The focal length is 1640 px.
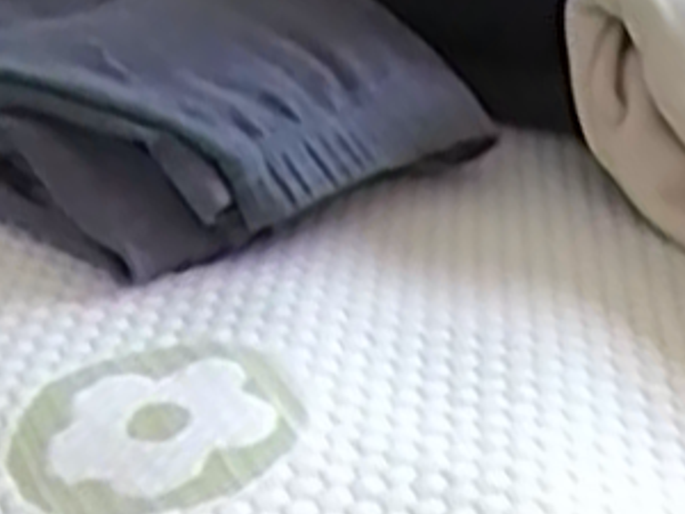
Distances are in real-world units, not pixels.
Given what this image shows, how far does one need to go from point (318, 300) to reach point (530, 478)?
0.123m

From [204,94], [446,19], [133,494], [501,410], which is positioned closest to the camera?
[133,494]

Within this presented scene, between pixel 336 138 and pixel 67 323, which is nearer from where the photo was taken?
pixel 67 323

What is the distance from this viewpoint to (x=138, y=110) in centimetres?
62.3

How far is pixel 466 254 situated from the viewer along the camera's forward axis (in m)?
0.680

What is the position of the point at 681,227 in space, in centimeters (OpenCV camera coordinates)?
(14.1, -1.3, 70.1)

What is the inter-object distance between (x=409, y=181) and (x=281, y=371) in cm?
16.1

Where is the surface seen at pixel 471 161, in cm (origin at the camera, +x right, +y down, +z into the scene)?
(5.7, -4.3, 73.8)

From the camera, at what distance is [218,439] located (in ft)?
1.791

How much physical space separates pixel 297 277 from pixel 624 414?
138 millimetres

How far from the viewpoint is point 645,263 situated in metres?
0.692

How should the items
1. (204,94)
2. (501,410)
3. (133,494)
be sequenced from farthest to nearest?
1. (204,94)
2. (501,410)
3. (133,494)

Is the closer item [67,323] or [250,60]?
[67,323]

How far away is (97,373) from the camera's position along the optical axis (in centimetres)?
58.2

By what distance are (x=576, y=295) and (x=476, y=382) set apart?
8.7 cm

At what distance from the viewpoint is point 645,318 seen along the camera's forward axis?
650 millimetres

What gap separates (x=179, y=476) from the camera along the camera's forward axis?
1.737 ft

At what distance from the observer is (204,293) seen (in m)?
0.628

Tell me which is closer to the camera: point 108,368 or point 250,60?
point 108,368

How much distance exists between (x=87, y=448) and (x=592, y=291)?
9.01 inches

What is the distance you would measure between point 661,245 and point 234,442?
24.5cm

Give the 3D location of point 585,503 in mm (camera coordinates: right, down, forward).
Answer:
(77, 79, 536)

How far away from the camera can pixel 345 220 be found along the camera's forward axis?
2.252ft
